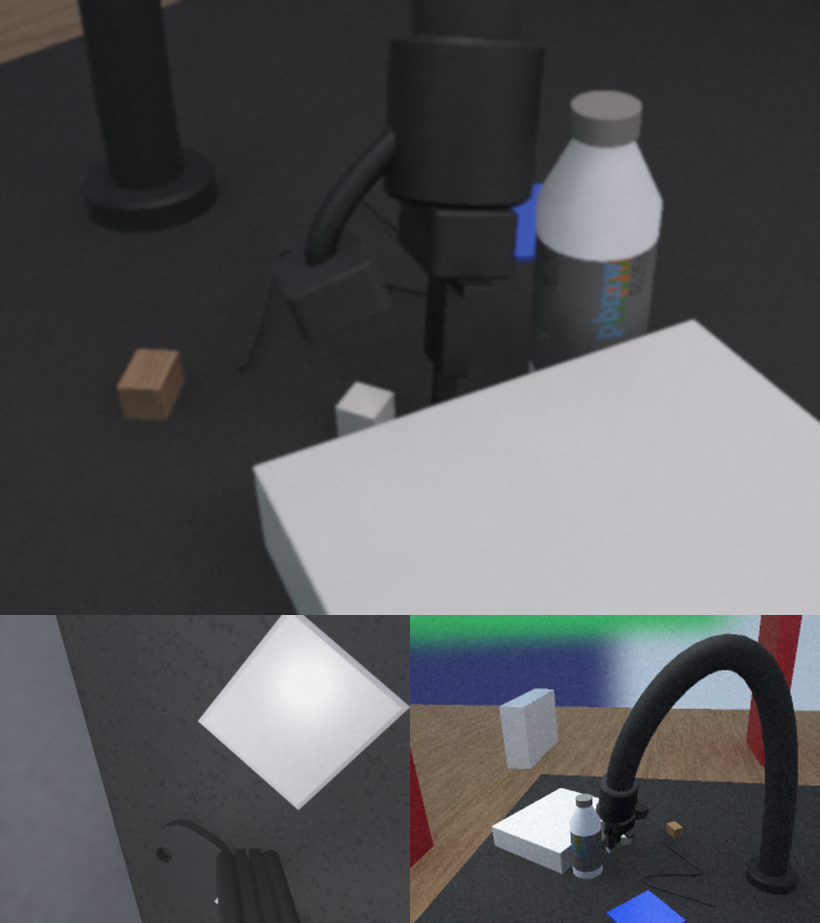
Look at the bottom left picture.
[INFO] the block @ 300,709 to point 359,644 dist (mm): 24
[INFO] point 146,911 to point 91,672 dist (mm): 62
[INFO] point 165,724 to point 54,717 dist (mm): 23
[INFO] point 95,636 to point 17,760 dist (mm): 32
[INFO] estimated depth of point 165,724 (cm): 7.8
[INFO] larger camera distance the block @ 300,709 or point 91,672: point 91,672
